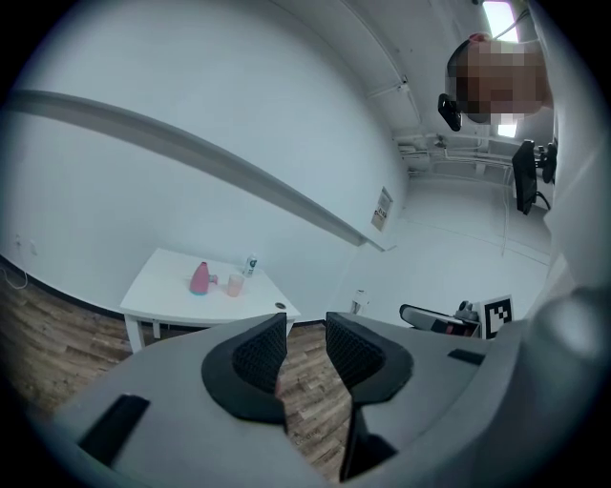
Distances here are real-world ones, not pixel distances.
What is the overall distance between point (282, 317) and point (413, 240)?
2.780 metres

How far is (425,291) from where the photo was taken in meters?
1.785

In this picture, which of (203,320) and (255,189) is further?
(255,189)

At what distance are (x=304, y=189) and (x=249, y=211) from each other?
477 mm

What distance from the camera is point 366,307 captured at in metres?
2.353

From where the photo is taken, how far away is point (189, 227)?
86.0cm

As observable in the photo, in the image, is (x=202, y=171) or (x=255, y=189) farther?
(x=255, y=189)

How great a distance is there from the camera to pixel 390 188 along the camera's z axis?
200.1cm

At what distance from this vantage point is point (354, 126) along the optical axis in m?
1.259

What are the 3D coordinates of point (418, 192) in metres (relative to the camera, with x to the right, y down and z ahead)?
(2.167, -1.024, 2.300)

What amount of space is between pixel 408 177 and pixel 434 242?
1.365 metres

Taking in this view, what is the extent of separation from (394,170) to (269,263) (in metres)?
2.320

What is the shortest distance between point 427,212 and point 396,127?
4.971 ft

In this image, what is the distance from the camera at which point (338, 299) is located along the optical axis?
85.55 inches

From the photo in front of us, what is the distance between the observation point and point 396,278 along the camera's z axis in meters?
2.169

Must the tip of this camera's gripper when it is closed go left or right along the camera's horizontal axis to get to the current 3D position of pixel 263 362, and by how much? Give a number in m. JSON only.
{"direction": "left", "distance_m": 0.036}

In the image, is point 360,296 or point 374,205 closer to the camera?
point 374,205

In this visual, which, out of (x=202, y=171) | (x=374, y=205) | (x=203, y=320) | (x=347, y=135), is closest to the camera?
(x=203, y=320)

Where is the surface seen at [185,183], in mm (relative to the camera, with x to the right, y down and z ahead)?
(-824, -418, 768)

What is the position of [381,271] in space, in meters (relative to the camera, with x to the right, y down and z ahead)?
(1.338, 0.479, 2.402)

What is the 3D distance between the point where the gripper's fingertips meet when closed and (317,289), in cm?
179.9

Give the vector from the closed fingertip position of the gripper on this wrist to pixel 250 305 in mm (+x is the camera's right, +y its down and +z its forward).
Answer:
(-297, 261, 573)

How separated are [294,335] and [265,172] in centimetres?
181.6

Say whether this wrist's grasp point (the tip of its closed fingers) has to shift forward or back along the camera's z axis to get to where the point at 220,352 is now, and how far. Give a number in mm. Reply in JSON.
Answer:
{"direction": "back", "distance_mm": 54}

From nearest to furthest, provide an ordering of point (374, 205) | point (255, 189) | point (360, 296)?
point (255, 189) → point (374, 205) → point (360, 296)

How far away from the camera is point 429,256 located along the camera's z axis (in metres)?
1.902

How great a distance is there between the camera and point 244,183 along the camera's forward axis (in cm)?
101.0
